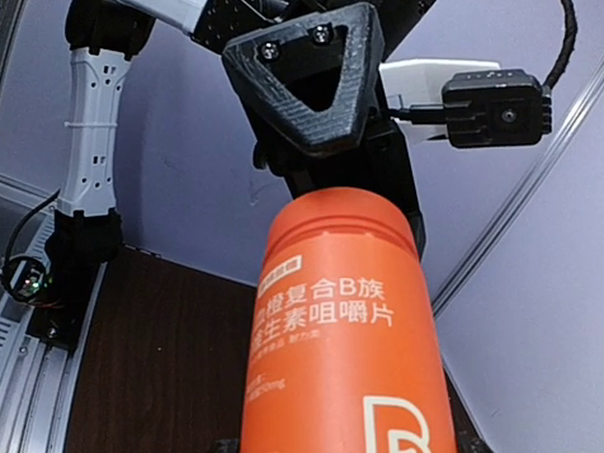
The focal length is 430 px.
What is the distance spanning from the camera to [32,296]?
0.494m

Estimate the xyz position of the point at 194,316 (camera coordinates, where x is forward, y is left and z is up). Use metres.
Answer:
(0.651, 0.169, -0.139)

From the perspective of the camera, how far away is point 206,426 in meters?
0.492

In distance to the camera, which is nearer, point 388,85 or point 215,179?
point 388,85

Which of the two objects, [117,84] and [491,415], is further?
[491,415]

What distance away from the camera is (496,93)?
0.180 m

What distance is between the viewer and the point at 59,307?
1.658 feet

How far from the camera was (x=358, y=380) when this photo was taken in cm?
8.0

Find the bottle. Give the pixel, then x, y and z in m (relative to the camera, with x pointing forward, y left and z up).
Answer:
(343,373), at (0.081, -0.008, -0.029)

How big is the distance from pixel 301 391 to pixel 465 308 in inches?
36.71

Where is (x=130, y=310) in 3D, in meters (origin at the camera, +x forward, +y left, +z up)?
(0.591, 0.253, -0.121)

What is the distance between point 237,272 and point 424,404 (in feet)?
2.581

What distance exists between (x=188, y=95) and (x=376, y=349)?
64.0 centimetres

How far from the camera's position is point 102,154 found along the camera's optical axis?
46.4 centimetres

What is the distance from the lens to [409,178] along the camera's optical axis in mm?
219

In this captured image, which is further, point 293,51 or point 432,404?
point 293,51

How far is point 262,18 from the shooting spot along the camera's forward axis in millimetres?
277

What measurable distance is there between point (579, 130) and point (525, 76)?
77.8 cm
